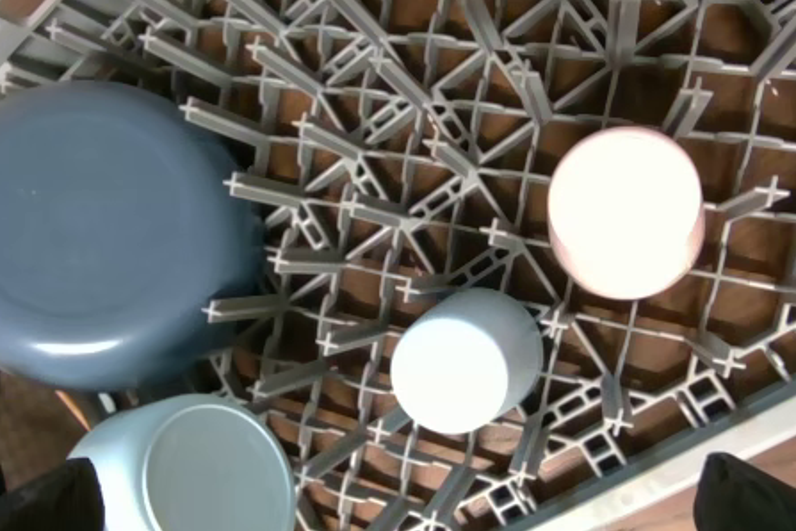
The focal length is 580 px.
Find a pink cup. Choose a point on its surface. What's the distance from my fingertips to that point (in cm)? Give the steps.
Where the fingertips would meet: at (400, 505), depth ≈ 9.5 cm
Pink cup: at (627, 214), depth ≈ 22.9 cm
Forward = object depth - fingertip depth = 22.9 - 9.5 = 13.4 cm
Right of the fingertips ≈ 9.0 cm
Down from the fingertips ≈ -6.6 cm
Straight-line distance = sqrt(forward^2 + right^2 + down^2) = sqrt(13.4^2 + 9.0^2 + (-6.6)^2) = 17.4 cm
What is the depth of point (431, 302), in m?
0.377
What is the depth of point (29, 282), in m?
0.318
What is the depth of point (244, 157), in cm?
40.9
